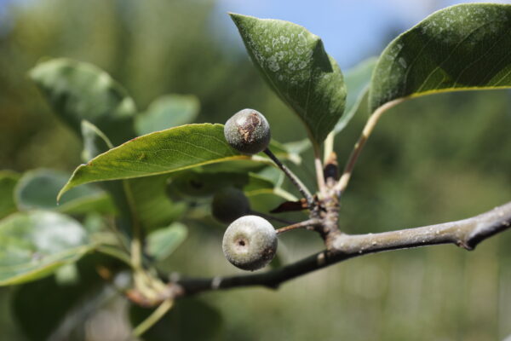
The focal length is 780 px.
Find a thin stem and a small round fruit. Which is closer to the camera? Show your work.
Thin stem: at (362, 142), depth ≈ 21.1 cm
Small round fruit: at (249, 243), depth ≈ 16.9 cm
Compare the depths: 16.9 < 21.1
Closer: small round fruit
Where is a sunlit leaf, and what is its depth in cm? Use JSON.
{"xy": [158, 154], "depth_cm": 18.0}
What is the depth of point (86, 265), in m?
0.279
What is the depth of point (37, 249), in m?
0.241
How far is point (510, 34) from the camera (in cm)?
17.7
